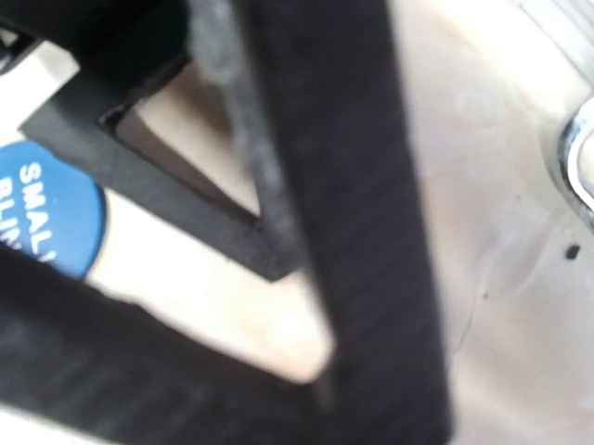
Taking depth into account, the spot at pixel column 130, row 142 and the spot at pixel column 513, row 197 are 11.2 cm apart.
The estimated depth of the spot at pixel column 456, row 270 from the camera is 12.7 cm.
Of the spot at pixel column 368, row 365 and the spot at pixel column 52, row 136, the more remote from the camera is the spot at pixel column 52, row 136.
